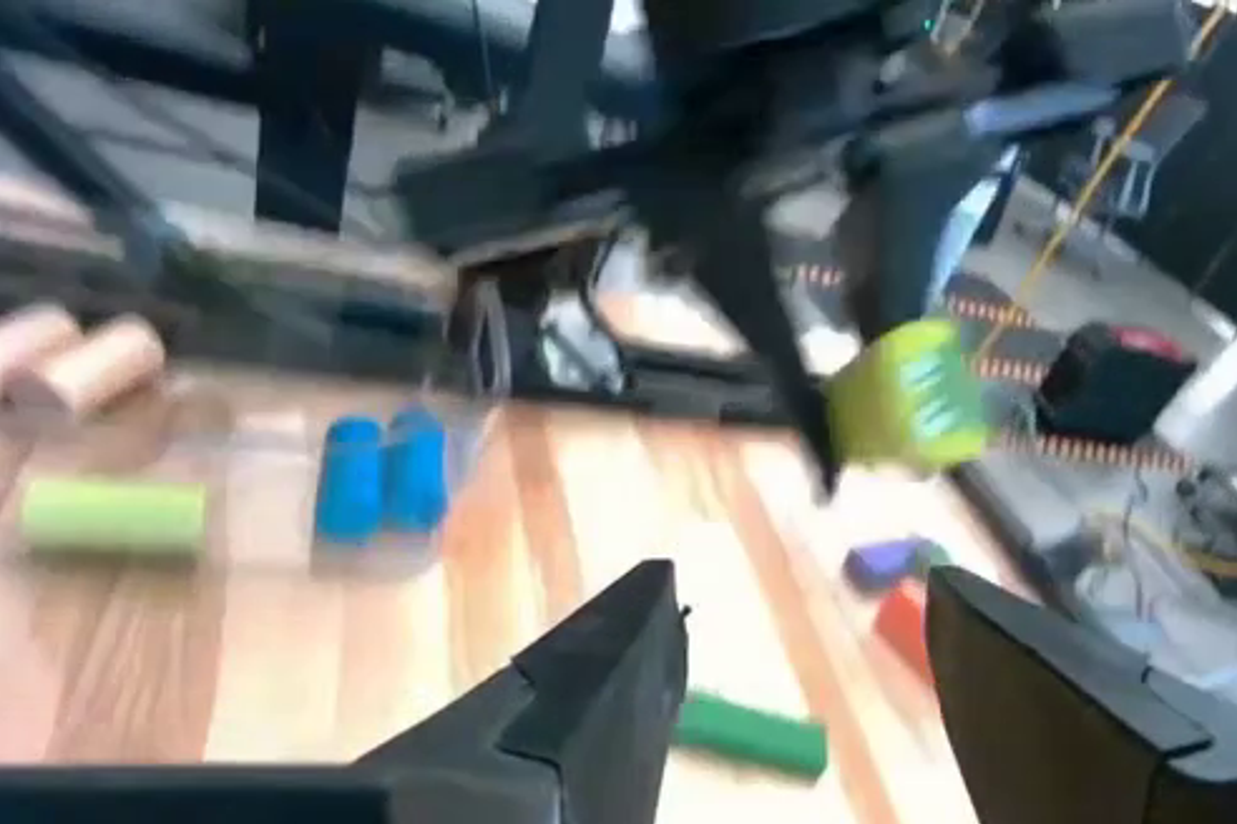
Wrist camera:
I'm curious how wide the like green bar is.
[A] 3cm
[B] 8cm
[C] 6cm
[D] 4cm
A
